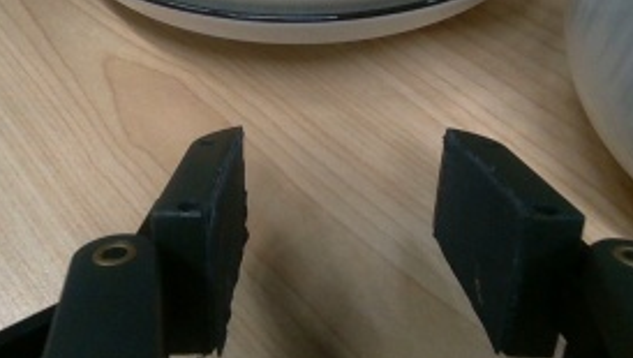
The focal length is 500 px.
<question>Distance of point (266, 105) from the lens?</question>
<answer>About 139 millimetres.</answer>
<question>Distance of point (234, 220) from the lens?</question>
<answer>About 86 millimetres.</answer>
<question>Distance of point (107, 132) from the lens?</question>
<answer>About 134 millimetres.</answer>
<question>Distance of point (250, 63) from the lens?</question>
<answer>About 147 millimetres.</answer>
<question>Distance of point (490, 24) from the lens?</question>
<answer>About 157 millimetres.</answer>
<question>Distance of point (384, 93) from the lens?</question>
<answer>About 142 millimetres.</answer>
